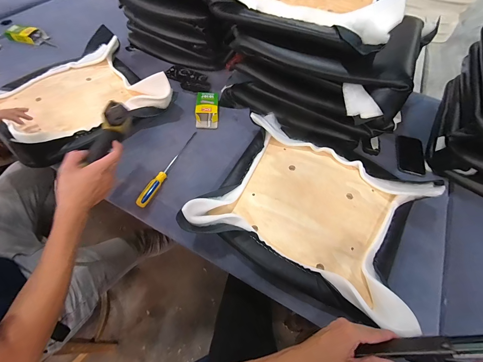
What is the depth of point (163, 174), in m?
0.703
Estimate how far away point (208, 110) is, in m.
0.829
